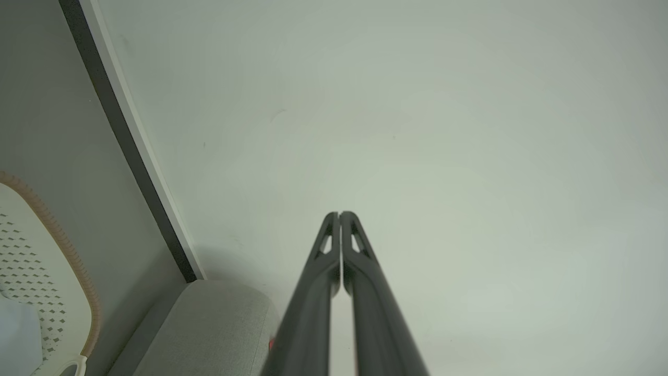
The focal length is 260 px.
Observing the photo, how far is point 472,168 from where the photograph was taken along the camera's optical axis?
584mm

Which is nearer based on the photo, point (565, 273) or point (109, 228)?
point (109, 228)

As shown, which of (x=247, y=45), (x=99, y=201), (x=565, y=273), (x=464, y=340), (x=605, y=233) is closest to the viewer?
(x=247, y=45)

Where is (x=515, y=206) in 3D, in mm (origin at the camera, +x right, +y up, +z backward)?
(456, -17, -635)

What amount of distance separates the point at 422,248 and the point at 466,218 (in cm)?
14.6

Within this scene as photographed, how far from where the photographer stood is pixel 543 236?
68.6cm

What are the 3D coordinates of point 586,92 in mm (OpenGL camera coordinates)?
(498, 211, -482)

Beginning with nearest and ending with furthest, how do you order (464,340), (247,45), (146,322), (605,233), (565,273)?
(247,45)
(146,322)
(605,233)
(565,273)
(464,340)

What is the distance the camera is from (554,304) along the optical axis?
852 millimetres

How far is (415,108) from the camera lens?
20.22 inches

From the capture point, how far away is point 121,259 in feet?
1.919

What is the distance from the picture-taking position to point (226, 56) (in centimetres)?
46.8

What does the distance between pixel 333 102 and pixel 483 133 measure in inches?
12.78

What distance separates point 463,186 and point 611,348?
116.7 centimetres

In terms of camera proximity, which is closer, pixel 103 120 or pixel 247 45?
pixel 247 45

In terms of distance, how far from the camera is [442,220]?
2.200ft

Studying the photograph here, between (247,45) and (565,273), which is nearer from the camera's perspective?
(247,45)

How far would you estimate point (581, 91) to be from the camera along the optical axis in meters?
0.480

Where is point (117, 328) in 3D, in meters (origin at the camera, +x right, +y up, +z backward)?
(-0.503, -0.299, -0.567)

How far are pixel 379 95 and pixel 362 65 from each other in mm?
65

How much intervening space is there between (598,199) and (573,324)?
23.53 inches

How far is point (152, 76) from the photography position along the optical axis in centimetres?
48.9

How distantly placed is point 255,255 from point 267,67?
0.516 metres
